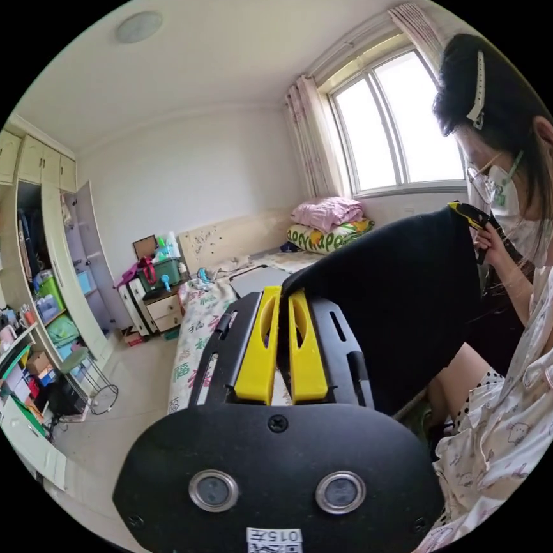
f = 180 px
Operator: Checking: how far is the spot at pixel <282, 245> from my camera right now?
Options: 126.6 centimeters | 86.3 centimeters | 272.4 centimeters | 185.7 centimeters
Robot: 272.4 centimeters
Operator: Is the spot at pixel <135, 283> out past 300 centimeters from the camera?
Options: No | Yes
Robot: No
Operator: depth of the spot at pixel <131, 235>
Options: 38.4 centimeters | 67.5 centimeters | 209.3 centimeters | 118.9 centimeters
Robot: 209.3 centimeters
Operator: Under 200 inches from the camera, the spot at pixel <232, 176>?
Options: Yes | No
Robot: Yes
